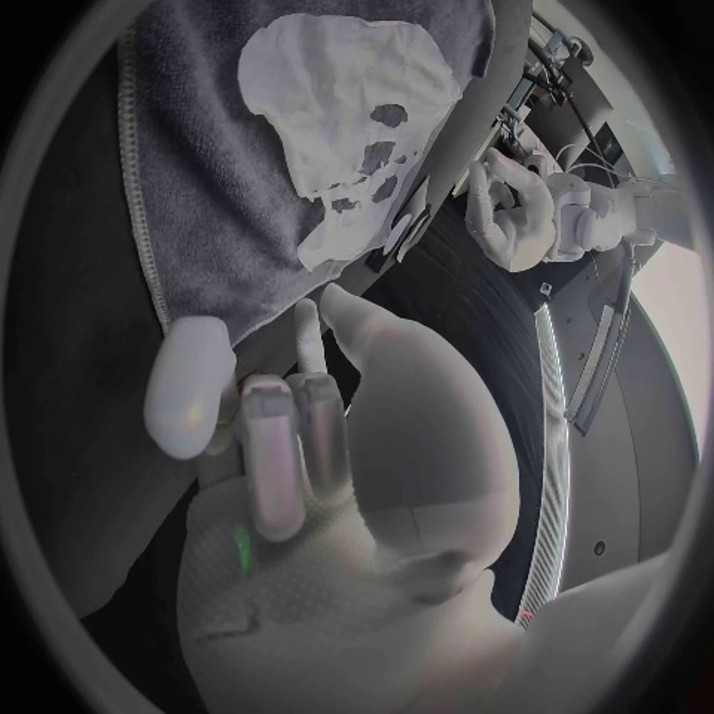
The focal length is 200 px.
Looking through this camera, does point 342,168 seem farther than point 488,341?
No

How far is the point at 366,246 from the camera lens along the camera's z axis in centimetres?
28.6

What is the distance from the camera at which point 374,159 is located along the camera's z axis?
151 millimetres

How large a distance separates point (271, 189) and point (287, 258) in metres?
0.060

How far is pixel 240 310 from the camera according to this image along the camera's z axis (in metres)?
0.146

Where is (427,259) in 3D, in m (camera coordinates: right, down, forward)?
(0.535, -0.538, 1.280)

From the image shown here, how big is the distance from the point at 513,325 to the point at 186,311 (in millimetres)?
1971

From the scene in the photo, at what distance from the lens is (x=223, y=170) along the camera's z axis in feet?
0.202

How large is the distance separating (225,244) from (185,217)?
0.103 ft

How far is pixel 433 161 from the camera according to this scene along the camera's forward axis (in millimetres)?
255

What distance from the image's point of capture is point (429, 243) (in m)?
1.347

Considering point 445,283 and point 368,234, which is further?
point 445,283

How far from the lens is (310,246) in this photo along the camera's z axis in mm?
171

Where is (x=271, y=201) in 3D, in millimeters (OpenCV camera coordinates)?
(-48, -75, 103)

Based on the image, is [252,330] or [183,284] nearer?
[183,284]

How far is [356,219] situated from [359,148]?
8.1 cm

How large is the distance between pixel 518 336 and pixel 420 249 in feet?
3.424

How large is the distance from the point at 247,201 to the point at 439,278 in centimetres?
138.7

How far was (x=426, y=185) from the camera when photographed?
311mm

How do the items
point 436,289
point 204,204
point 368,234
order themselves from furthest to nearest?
1. point 436,289
2. point 368,234
3. point 204,204

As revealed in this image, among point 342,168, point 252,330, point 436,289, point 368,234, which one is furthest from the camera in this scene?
point 436,289

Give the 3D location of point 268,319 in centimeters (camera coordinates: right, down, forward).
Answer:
(-8.4, -3.0, 19.5)

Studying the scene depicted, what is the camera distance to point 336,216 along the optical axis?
0.173 meters
